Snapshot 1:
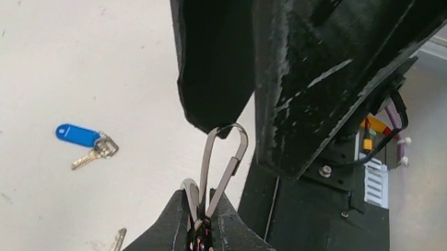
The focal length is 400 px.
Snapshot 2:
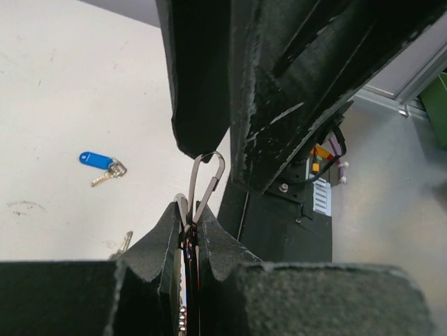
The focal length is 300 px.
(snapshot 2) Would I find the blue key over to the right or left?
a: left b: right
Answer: a
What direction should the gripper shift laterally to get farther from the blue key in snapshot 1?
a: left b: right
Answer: b
